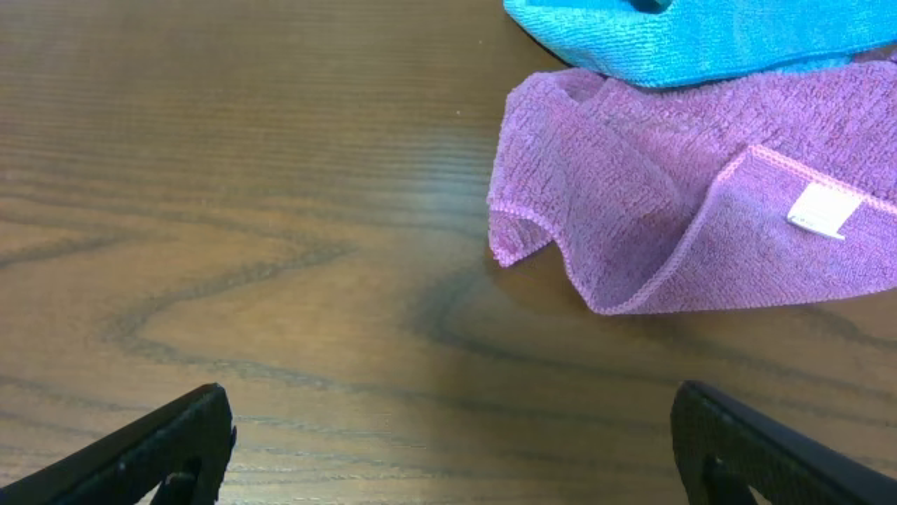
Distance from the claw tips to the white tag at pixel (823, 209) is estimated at 21.9 centimetres.
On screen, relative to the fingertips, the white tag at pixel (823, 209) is higher.
